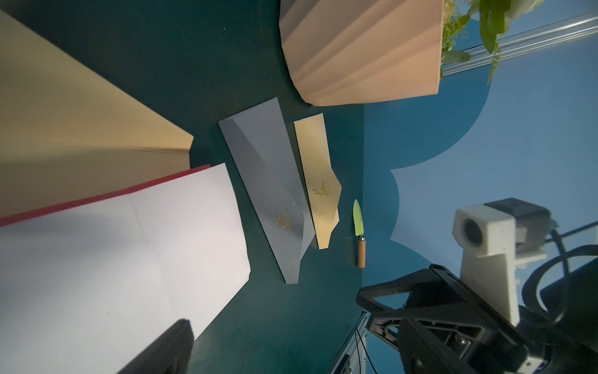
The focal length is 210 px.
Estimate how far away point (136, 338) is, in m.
0.147
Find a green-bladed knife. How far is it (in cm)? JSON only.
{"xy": [358, 220], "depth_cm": 58.0}
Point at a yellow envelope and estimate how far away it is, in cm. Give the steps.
Pixel: (322, 183)
Opposite edges: (306, 184), (336, 178)
Apparent size = √((336 - 306)² + (184 - 178)²) = 31 px
Actual size ≈ 5.0 cm
Depth = focal length × actual size / apparent size = 210 × 5.0 / 31 = 33.9 cm
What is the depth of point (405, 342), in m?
0.085
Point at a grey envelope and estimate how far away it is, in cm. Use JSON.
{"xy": [254, 131], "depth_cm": 23.9}
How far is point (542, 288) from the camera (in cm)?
13.9
